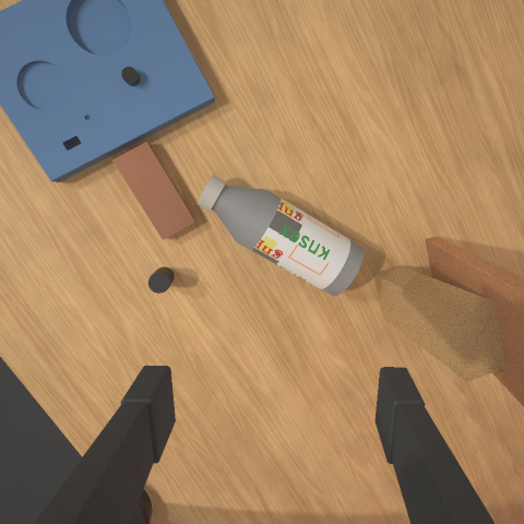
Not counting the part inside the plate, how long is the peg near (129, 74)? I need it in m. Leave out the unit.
0.008
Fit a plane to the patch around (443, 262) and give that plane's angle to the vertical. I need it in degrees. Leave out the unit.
13
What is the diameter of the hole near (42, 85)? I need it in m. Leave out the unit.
0.039
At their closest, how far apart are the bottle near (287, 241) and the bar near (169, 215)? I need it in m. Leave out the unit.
0.013
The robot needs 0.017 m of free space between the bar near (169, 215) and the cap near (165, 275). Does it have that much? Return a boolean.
true
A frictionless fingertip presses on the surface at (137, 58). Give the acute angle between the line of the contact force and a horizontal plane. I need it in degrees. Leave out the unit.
90
